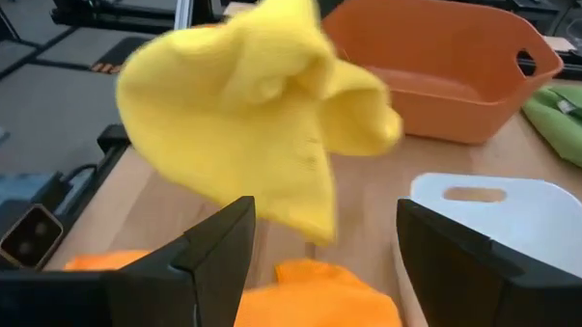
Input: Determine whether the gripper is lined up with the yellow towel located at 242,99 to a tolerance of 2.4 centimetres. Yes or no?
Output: No.
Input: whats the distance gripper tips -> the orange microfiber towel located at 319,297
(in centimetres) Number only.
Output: 14.8
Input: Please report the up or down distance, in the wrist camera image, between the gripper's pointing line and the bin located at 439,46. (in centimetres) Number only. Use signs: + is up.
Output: +4.3
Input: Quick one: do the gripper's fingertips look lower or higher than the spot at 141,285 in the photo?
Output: Higher.
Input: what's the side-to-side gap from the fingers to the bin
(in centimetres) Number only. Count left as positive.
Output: -19.8
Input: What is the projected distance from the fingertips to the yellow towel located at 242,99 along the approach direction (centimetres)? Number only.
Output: 6.6
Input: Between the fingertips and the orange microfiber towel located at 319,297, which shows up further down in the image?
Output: The orange microfiber towel located at 319,297.
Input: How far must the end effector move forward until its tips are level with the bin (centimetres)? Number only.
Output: 39.8
